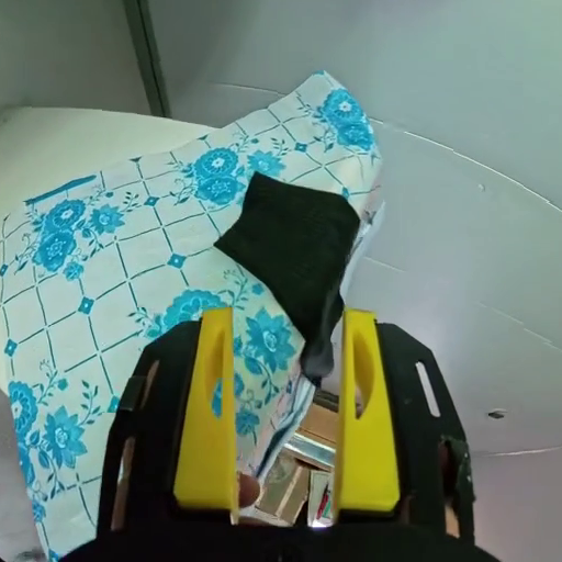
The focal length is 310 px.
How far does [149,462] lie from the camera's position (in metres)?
0.062

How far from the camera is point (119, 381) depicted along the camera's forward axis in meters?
0.202

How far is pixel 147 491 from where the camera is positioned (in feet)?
0.182

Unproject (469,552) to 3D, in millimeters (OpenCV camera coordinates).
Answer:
(37, 51, 38)

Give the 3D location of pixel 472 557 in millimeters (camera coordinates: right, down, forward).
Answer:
(37, 51, 37)

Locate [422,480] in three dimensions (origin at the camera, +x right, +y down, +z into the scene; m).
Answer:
(0.033, 0.045, 0.058)

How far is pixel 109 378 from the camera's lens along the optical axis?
0.203 meters

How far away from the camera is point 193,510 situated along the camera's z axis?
0.055 meters

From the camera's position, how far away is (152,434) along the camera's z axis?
0.226 feet

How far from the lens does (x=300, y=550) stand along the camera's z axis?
42 millimetres

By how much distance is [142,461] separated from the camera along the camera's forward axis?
6.2 centimetres

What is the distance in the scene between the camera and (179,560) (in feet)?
0.128
